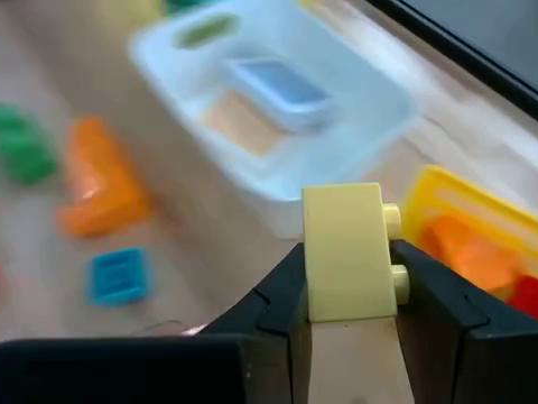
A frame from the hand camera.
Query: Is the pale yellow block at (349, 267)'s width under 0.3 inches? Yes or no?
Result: No
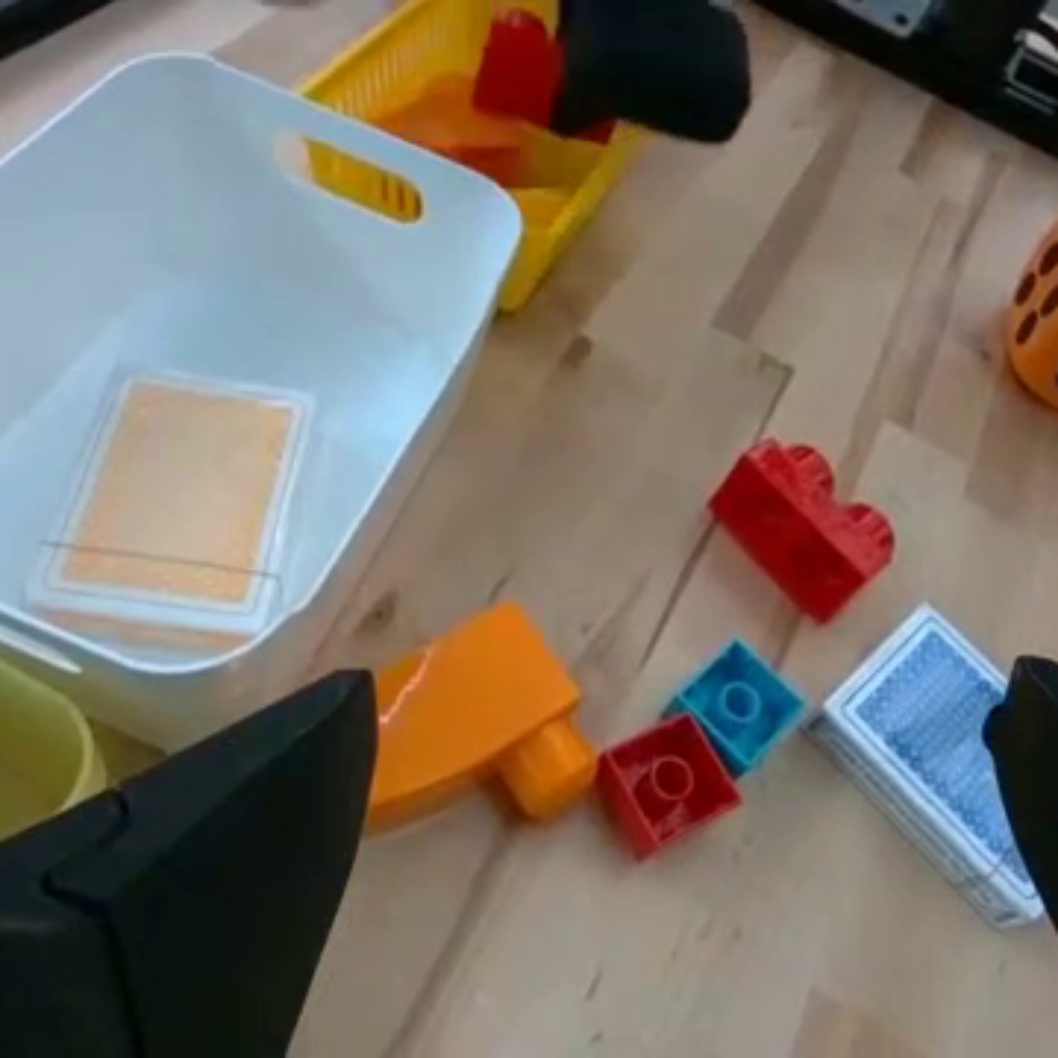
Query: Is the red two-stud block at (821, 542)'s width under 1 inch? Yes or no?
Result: No
